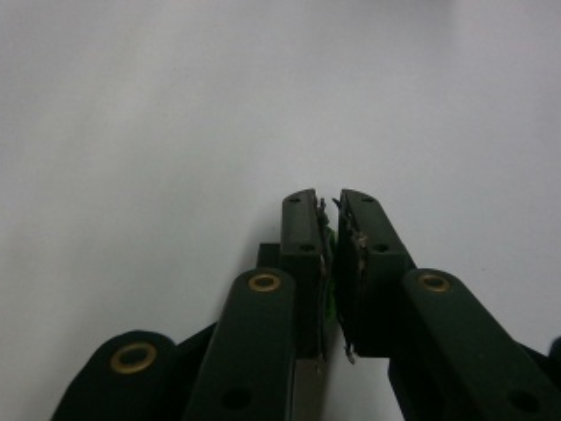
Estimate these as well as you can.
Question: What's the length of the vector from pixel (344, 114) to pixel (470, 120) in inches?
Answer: It's about 1.9 inches.

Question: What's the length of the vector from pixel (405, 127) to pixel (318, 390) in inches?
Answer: It's about 3.6 inches.

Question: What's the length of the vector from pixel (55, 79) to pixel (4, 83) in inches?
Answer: It's about 0.6 inches.

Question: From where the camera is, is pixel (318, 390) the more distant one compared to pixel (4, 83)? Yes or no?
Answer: no

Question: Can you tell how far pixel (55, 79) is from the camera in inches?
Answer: Depth: 5.0 inches.

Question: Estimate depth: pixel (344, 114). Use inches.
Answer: Depth: 5.3 inches.

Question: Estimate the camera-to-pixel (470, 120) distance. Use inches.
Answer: Depth: 5.4 inches.

